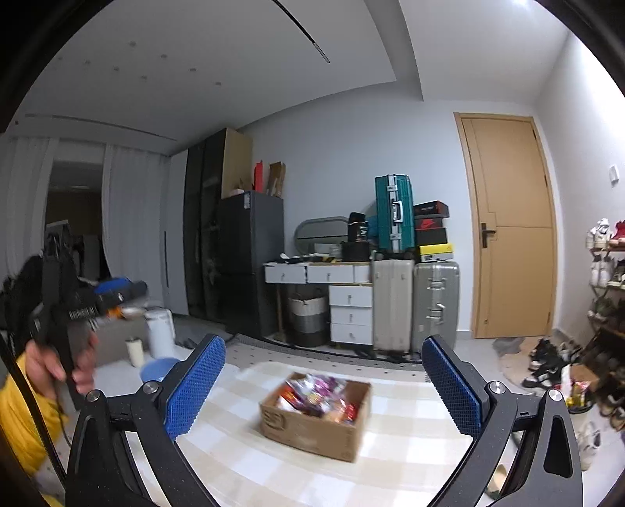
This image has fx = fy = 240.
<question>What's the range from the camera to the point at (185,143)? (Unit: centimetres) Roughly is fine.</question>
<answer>Close to 317 centimetres.</answer>
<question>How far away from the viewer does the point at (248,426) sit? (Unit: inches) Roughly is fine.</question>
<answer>20 inches, roughly.</answer>
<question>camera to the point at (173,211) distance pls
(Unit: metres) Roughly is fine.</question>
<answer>It's 3.31 metres away.</answer>
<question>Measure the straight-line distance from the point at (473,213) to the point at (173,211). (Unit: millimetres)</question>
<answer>About 4339 millimetres.</answer>
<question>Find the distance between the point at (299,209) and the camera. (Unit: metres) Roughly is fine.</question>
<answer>3.03 metres.</answer>
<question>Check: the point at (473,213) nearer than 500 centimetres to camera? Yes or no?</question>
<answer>yes</answer>
